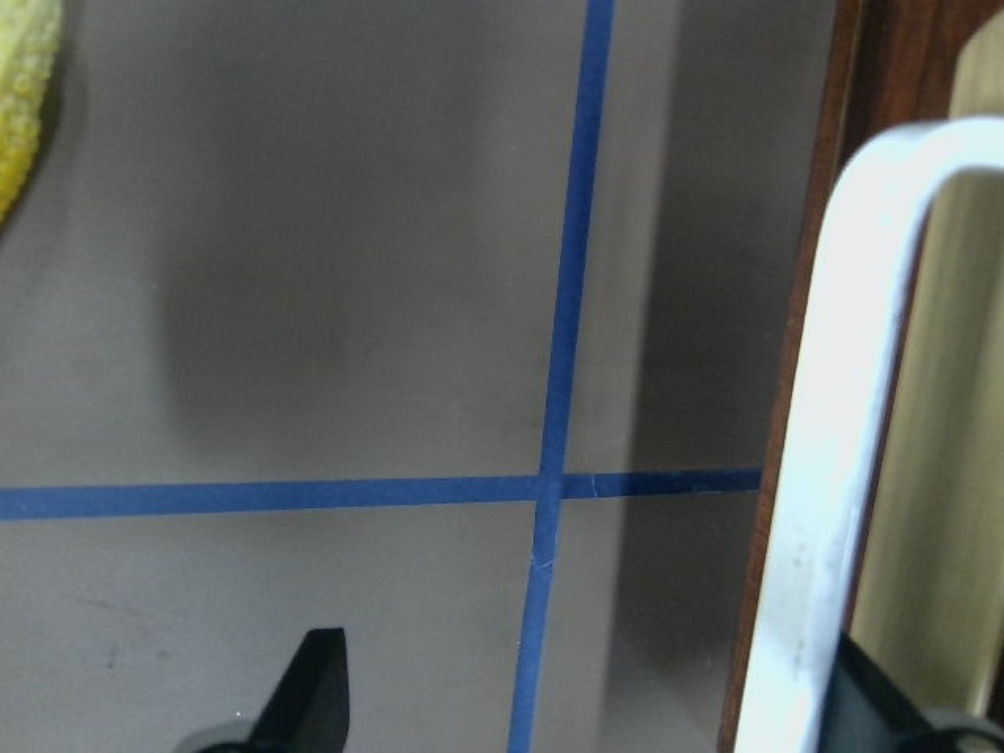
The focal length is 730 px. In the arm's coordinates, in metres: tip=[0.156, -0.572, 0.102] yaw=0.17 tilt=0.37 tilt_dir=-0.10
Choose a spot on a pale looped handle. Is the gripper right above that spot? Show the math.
Pale looped handle: pixel (832, 392)
Going straight down, the gripper lands at: (435, 482)
Offset right in the picture ≈ 0.028 m
Offset up in the picture ≈ 0.062 m
Picture right, in the arm's axes = (cos(yaw), sin(yaw)) = (cos(0.17), sin(0.17)) = (0.986, 0.169)
Picture up, in the arm's axes = (-sin(yaw), cos(yaw)) = (-0.169, 0.986)
Move = offset right × picture right + offset up × picture up = 0.028 × (0.986, 0.169) + 0.062 × (-0.169, 0.986) = (0.017, 0.066) m
Target = tip + move = (0.156, -0.572) + (0.017, 0.066) = (0.173, -0.506) m
Length of the move = √(0.017² + 0.066²) = 0.068 m
Lined up (within 0.02 m)? 0.068 ≥ 0.02, so no
